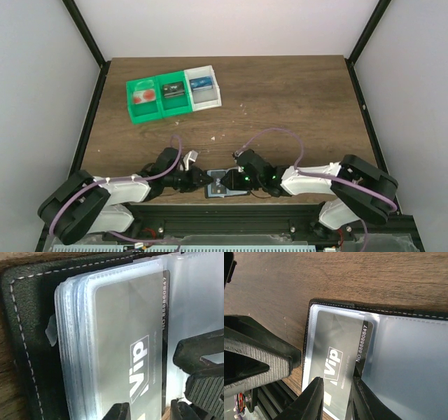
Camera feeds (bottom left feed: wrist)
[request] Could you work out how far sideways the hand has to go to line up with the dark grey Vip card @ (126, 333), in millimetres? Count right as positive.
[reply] -10
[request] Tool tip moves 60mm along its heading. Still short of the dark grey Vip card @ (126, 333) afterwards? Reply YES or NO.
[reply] NO.
